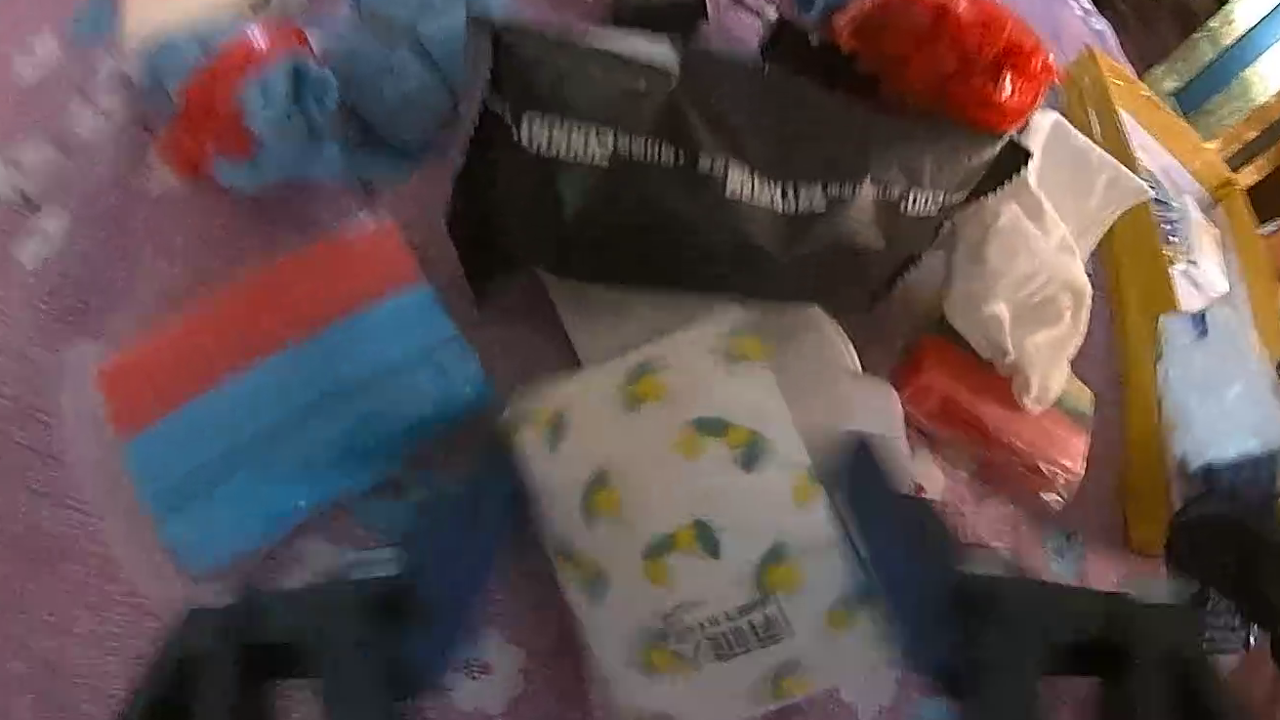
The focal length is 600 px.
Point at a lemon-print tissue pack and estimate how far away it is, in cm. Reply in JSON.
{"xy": [690, 531], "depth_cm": 9.7}
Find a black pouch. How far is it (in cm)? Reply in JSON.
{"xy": [614, 161], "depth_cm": 10.6}
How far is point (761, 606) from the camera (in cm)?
9.2
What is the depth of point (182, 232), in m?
0.115
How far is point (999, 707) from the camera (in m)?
0.047
